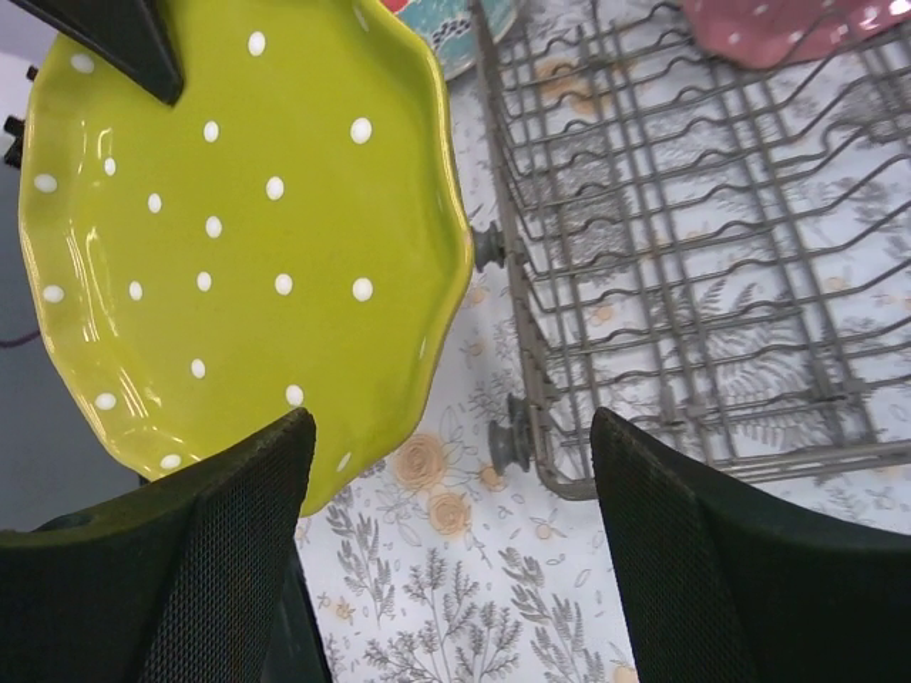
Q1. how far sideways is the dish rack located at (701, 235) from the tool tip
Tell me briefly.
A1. Close to 0.164 m to the right.

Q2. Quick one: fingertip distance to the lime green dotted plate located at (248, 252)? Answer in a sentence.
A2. It's 0.098 m.

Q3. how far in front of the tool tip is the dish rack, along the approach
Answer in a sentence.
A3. It's 0.216 m.

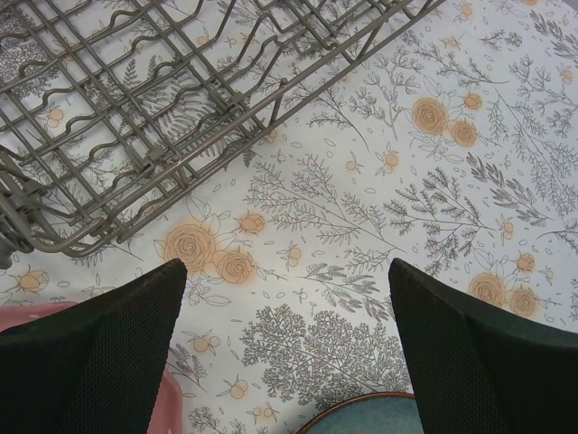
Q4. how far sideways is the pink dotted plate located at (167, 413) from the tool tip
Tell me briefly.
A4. Close to 0.087 m to the left.

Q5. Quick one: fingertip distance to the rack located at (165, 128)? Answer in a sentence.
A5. It's 0.208 m.

